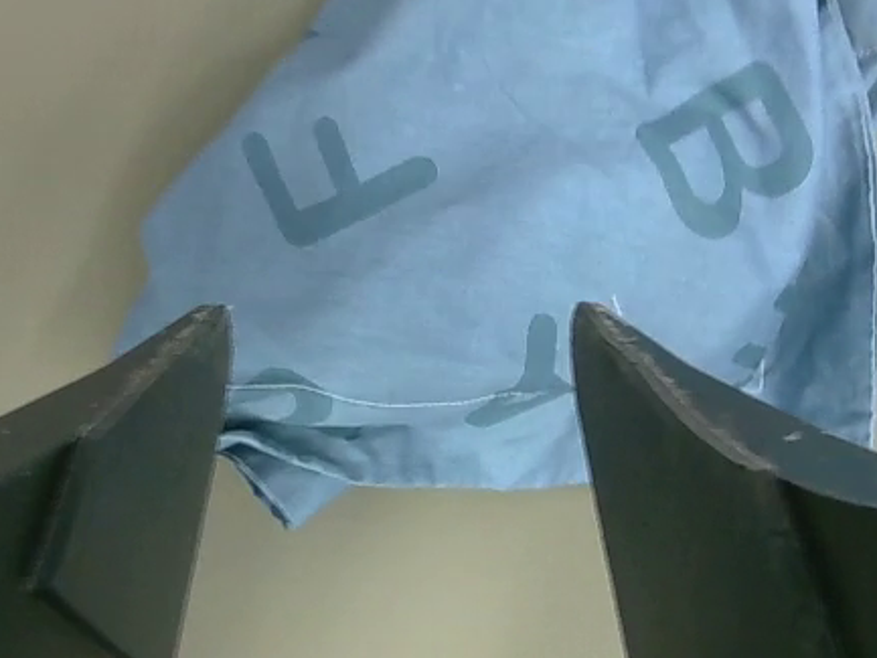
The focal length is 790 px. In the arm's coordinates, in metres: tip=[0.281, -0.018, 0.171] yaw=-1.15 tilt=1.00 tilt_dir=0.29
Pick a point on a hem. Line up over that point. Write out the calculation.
Hem: pixel (404, 391)
Where the gripper would land: (344, 321)
Offset right in the image ≈ 0.019 m
Offset up in the image ≈ -0.022 m
Image right, in the arm's axes = (cos(yaw), sin(yaw)) = (cos(-1.15), sin(-1.15)) = (0.408, -0.913)
Image up, in the arm's axes = (-sin(yaw), cos(yaw)) = (0.913, 0.408)
Move = offset right * image right + offset up * image up = 0.019 * (0.408, -0.913) + (-0.022) * (0.913, 0.408) = (-0.012, -0.026) m
Target = tip + move = (0.281, -0.018) + (-0.012, -0.026) = (0.269, -0.044) m
Distance to move = sqrt((-0.012)^2 + (-0.026)^2) = 0.029 m
Lined up to begin with (within 0.02 m)? 0.029 >= 0.02, so no
